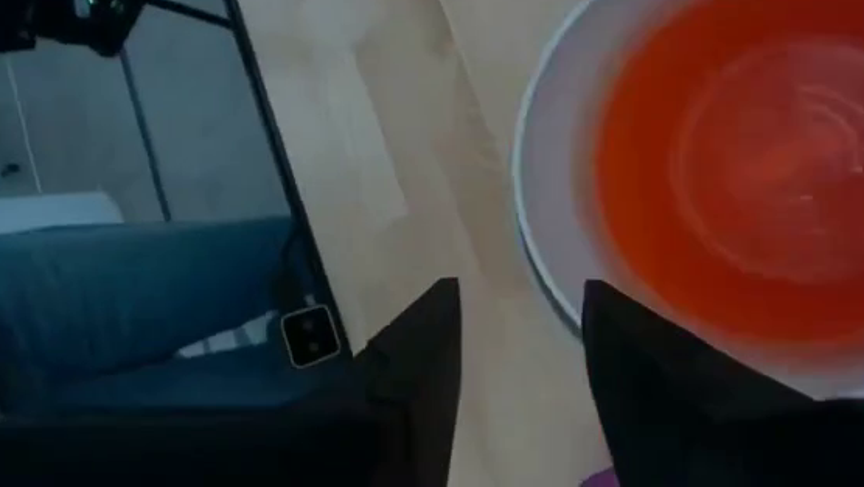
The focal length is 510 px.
### Forward distance along the gripper's pointing direction, fingertips to the small red-orange bowl at pixel (776, 145) (inches)? Format: JSON
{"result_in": 4.3}

### Along the viewing direction, how far away is the white bowl at pixel (566, 129) (inches)? Format: JSON
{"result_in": 8.0}

### Determine the lateral and vertical displacement of the end effector required to align it with the small red-orange bowl at pixel (776, 145) in the gripper's own frame. (in inches) Format: JSON Use signs: + is left and up.
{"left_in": -4.6, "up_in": 0.3}

### In the gripper's camera frame: up or down to point at the white bowl at pixel (566, 129)? Format: JSON
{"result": "up"}

